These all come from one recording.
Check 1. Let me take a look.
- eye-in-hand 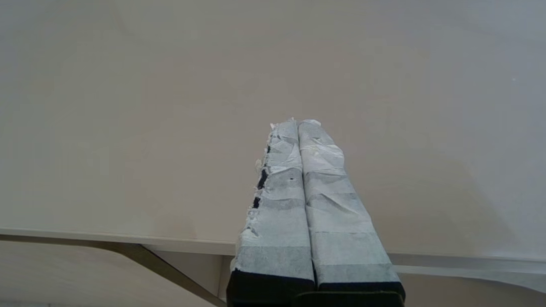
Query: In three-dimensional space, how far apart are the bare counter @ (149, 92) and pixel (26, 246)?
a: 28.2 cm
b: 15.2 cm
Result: b
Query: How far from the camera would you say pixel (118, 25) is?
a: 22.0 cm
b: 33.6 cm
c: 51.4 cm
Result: b
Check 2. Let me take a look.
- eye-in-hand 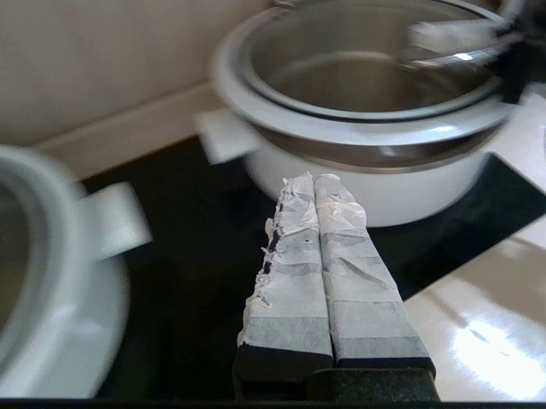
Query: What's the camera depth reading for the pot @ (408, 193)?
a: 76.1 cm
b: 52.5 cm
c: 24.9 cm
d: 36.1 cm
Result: d
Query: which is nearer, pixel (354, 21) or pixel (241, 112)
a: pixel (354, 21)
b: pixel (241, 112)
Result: b
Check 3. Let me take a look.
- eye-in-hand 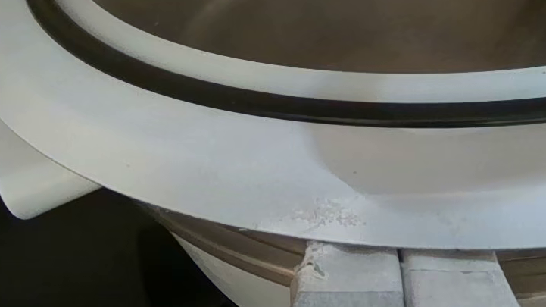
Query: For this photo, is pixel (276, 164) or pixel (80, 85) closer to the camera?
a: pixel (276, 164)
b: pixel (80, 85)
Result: a
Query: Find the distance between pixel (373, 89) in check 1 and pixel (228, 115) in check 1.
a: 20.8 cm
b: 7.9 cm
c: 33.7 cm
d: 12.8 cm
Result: d
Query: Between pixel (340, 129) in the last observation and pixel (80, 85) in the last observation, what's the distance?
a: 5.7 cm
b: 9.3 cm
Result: a
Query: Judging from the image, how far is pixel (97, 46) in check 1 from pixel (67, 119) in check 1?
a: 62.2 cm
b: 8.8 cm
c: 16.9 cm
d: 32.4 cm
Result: b
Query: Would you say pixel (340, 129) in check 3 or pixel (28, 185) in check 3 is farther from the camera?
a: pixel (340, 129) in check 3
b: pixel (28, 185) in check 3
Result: b
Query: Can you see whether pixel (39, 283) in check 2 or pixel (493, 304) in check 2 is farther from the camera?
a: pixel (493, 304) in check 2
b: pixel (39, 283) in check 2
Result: a
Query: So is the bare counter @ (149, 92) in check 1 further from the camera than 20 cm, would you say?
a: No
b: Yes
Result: b
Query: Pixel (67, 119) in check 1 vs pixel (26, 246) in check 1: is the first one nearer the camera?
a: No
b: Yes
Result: a
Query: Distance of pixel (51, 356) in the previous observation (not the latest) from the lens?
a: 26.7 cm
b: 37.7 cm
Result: a
